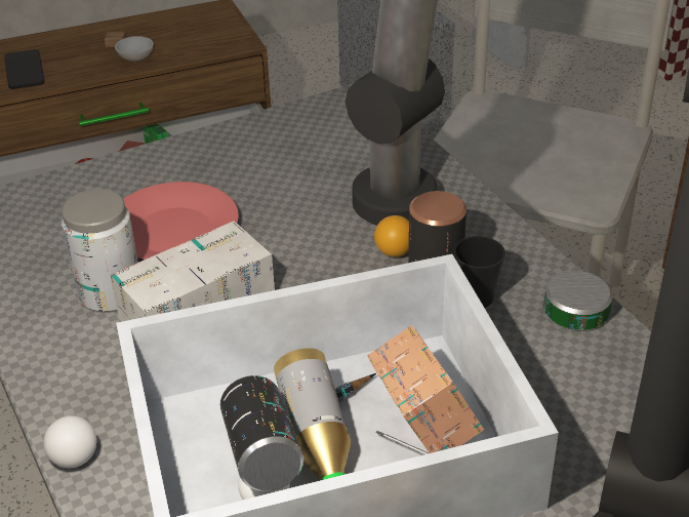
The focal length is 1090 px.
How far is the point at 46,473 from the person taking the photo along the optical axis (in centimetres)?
121.9

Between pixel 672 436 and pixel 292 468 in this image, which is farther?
pixel 292 468

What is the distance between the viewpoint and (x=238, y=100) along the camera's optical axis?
245.0cm

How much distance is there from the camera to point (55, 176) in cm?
167.0

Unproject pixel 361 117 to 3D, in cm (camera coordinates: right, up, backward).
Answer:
(2.3, 19.0, -147.2)

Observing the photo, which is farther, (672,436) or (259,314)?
(259,314)

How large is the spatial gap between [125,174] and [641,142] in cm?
119.6

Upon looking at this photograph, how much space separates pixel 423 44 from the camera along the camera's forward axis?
139.7 cm

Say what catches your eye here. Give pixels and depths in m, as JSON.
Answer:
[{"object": "box", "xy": [424, 392], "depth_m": 1.147}, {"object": "can", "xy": [260, 434], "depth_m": 1.084}, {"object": "jar", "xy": [97, 244], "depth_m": 1.352}, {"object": "plate", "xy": [175, 214], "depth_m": 1.581}]

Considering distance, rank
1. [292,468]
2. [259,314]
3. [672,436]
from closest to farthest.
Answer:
[672,436] → [292,468] → [259,314]

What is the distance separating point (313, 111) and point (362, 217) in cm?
31.2

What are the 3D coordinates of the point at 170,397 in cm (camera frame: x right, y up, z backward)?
(-20.5, -16.4, -130.0)

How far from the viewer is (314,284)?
4.178 ft

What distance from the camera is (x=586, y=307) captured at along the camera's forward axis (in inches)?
53.49

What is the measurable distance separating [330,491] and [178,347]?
12.05 inches

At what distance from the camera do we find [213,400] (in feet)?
4.25

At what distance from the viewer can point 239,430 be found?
43.62 inches

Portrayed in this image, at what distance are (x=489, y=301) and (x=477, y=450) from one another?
370 mm
